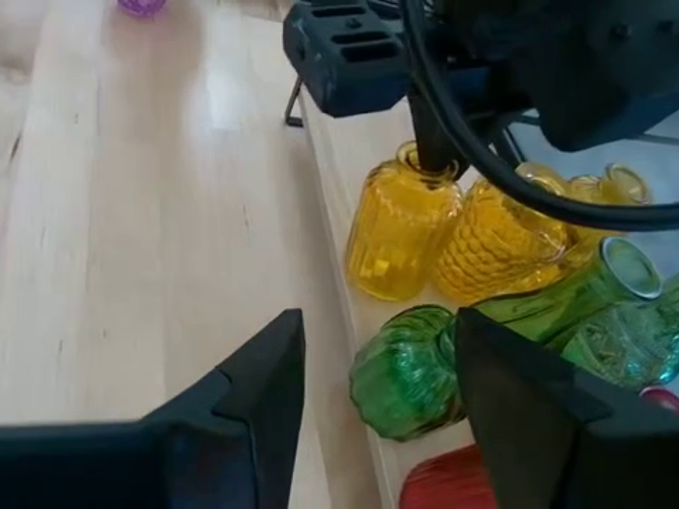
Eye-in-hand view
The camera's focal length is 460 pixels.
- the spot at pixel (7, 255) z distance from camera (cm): 28.9
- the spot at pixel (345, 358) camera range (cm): 33.5
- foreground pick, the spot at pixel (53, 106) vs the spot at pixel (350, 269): spot at pixel (350, 269)
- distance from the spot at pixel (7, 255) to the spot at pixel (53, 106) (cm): 14.1
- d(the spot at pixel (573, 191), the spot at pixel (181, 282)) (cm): 27.7
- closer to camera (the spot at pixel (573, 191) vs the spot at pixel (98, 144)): spot at pixel (573, 191)
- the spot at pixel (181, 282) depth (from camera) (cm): 32.1
